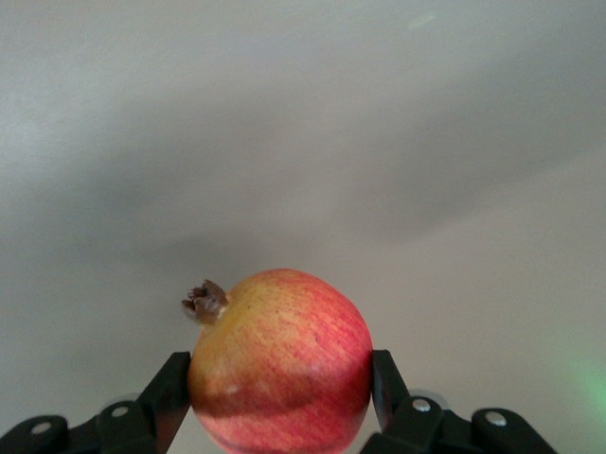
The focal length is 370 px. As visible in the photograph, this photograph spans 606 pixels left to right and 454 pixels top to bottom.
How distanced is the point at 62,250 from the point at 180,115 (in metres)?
0.148

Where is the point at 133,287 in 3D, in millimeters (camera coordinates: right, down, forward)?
(-145, 50, 308)

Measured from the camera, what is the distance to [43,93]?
0.779ft

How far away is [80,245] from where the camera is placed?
287mm

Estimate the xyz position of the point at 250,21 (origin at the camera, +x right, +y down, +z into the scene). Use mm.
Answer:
(-34, -129, 226)

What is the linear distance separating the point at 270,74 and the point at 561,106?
209 millimetres

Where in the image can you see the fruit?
(281, 365)

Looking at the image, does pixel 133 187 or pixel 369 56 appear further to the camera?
pixel 133 187

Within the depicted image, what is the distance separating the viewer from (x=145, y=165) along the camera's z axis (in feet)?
0.864

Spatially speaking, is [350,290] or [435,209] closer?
[435,209]

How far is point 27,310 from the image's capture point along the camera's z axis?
31.0 cm

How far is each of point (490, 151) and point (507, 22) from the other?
86 mm

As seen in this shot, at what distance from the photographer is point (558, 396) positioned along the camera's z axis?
41.4cm

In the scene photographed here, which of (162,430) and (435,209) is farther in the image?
(435,209)

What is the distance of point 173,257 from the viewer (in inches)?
11.77

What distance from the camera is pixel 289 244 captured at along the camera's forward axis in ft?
0.988

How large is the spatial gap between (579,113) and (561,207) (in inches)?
3.03

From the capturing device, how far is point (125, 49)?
229 millimetres
